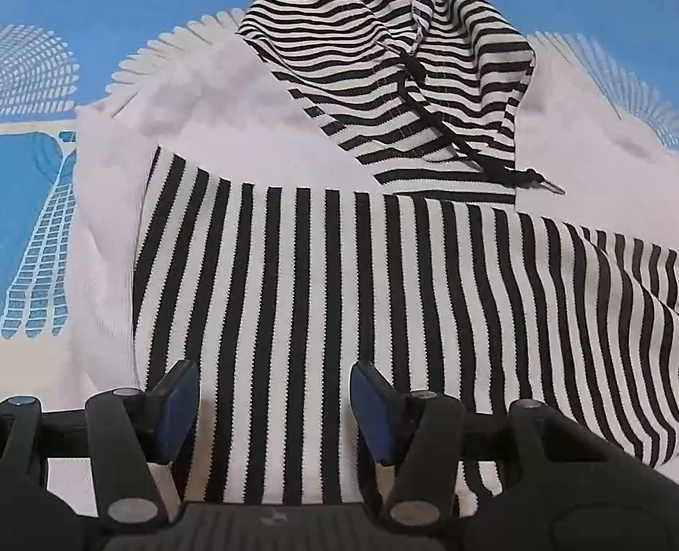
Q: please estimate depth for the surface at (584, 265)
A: Depth: 10.2 inches.
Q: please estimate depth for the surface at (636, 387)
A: Depth: 9.0 inches.
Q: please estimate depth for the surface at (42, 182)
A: Depth: 10.0 inches.
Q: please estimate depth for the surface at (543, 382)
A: Depth: 8.8 inches.
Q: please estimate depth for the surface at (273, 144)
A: Depth: 10.9 inches.
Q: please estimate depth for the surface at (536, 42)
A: Depth: 16.4 inches.
